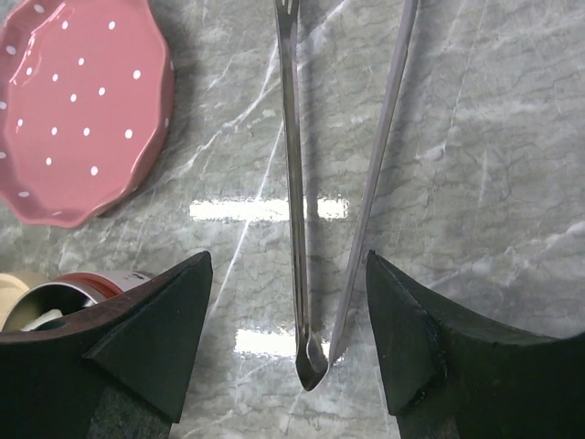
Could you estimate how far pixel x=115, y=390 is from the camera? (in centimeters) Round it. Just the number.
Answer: 7
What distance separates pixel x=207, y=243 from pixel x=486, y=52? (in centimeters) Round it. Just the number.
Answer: 20
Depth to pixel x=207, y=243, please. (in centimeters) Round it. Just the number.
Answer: 24
